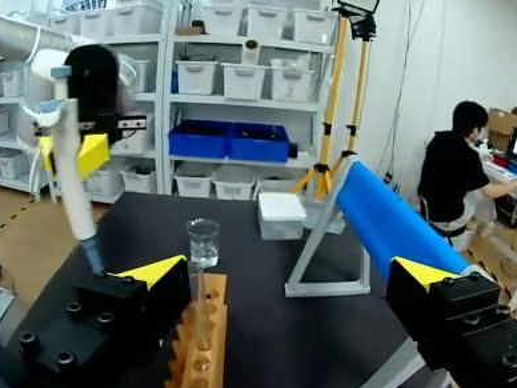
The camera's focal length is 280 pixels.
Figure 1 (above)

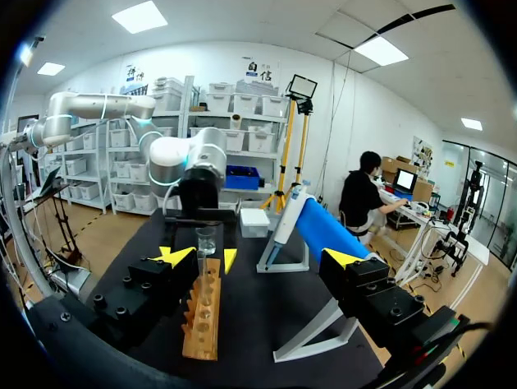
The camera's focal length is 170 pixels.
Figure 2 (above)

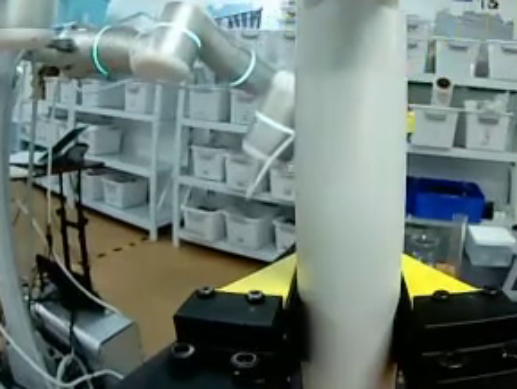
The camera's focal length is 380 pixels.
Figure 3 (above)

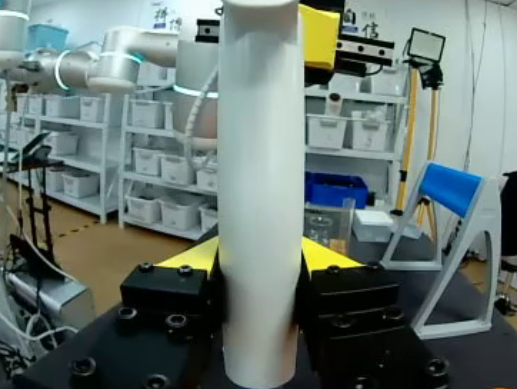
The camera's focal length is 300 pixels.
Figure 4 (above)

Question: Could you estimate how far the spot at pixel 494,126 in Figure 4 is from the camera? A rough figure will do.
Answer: 7ft

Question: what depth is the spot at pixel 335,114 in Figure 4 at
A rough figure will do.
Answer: 7ft

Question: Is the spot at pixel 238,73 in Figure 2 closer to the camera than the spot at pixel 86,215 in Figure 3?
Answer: yes

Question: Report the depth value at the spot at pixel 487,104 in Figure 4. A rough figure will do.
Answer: 7ft

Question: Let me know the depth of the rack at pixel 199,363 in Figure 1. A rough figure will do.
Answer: 1ft

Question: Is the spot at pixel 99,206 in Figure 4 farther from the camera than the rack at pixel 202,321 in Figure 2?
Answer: yes

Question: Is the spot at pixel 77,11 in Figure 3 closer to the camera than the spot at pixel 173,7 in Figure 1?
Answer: no

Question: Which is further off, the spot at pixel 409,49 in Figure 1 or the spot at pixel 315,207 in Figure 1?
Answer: the spot at pixel 409,49 in Figure 1

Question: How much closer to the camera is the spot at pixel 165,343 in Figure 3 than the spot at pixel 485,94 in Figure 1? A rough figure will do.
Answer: 2ft

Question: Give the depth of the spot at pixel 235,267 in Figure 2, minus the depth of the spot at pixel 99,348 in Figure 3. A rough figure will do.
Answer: -2ft

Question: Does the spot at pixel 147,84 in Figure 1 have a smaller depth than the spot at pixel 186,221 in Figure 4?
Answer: yes

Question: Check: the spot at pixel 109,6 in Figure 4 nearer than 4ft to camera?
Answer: no

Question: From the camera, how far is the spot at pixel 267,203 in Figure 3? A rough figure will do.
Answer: 9ft

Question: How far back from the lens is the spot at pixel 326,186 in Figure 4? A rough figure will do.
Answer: 7ft

